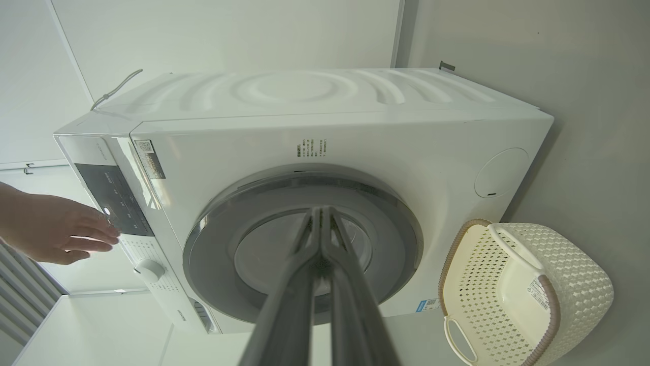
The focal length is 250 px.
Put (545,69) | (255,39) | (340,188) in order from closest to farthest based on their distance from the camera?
(340,188) < (545,69) < (255,39)

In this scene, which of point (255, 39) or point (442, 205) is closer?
point (442, 205)

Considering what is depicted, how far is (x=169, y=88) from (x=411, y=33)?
2.734 feet

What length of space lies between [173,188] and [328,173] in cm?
24.2

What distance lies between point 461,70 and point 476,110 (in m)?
0.376

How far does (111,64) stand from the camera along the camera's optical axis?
33.39 inches

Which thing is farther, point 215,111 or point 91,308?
point 91,308

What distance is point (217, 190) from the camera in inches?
15.74

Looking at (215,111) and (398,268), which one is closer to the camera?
(215,111)

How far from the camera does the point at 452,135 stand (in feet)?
1.297

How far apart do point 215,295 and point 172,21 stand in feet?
2.810

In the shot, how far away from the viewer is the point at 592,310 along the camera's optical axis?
0.322 metres

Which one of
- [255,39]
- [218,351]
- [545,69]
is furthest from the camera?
[218,351]

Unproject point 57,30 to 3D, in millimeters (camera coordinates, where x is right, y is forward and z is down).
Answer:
(-848, 752, -480)

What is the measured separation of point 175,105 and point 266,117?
0.176m

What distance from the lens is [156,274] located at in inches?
19.01

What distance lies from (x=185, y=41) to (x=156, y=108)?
23.18 inches

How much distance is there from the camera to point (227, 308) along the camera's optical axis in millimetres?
539

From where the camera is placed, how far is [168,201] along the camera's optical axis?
40.0 cm

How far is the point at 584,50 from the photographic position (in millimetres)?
387

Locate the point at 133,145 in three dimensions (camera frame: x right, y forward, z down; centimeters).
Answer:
(-26.1, 34.2, -4.8)

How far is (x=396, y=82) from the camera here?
0.544 meters

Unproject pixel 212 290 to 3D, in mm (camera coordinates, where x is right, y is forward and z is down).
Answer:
(-218, 494, 218)
